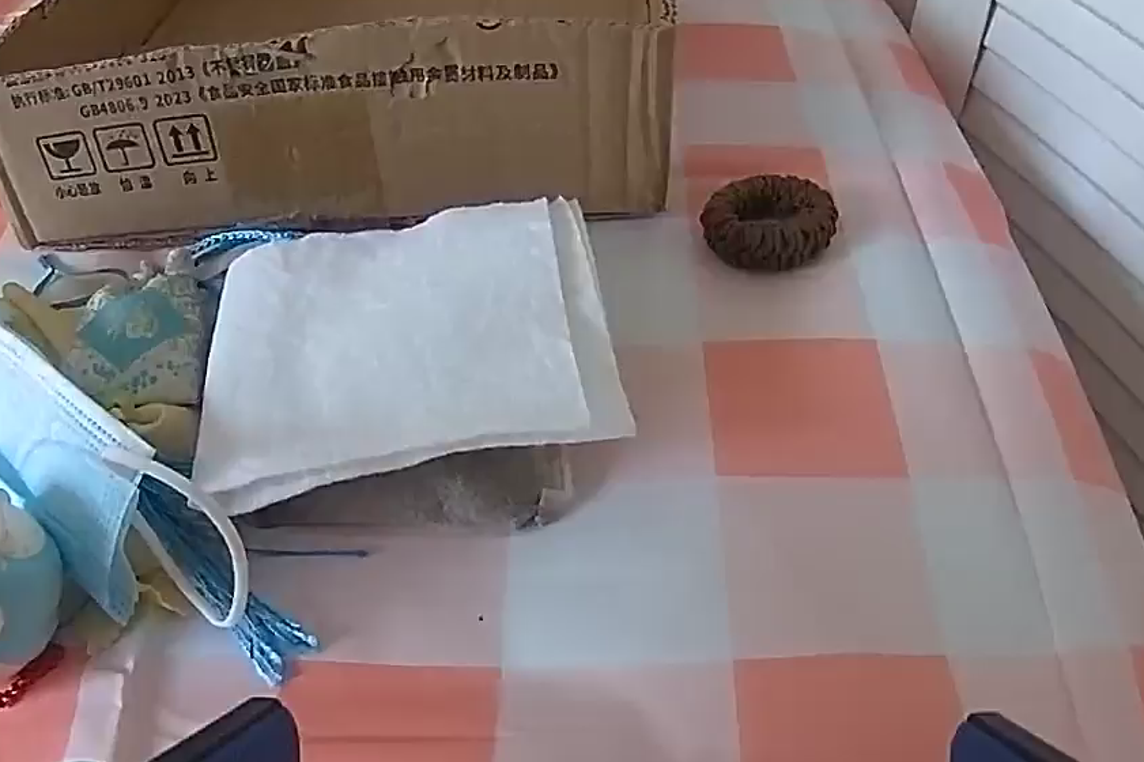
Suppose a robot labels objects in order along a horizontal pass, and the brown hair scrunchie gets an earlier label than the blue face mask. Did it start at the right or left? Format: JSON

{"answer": "right"}

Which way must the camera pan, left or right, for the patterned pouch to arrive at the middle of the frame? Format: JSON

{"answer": "left"}

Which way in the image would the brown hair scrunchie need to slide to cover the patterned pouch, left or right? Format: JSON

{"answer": "left"}

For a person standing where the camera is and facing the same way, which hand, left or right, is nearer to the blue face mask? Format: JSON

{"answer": "left"}

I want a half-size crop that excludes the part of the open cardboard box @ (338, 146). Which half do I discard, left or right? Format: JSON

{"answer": "left"}

